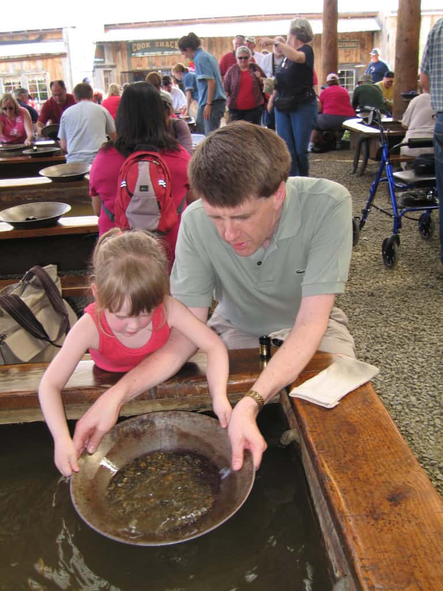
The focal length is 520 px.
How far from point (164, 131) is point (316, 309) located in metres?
1.82

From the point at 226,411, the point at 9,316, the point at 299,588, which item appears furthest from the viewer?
the point at 9,316

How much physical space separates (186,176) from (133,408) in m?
1.73

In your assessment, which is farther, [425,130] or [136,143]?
[425,130]

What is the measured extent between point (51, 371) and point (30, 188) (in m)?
3.61

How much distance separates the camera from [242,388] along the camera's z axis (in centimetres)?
160

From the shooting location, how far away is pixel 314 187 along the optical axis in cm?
174

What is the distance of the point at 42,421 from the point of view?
69.7 inches

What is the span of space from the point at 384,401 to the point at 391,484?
4.64 ft

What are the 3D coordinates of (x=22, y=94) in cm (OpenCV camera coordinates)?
(-420, -424, 1091)

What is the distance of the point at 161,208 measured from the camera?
282 cm

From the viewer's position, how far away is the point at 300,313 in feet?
5.41

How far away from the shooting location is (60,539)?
4.56ft

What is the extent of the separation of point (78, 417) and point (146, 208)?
134cm

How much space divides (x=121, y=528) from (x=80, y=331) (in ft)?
2.01

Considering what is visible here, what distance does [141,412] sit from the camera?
182cm

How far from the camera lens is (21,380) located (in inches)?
65.3

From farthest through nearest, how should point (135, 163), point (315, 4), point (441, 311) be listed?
point (315, 4), point (441, 311), point (135, 163)

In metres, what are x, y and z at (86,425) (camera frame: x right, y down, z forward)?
(-0.38, 0.36, 1.46)

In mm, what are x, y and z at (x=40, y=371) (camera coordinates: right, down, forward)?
(-599, 251, 1715)

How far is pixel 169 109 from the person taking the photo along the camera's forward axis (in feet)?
12.8

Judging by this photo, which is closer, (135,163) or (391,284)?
(135,163)

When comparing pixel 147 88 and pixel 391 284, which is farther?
pixel 391 284
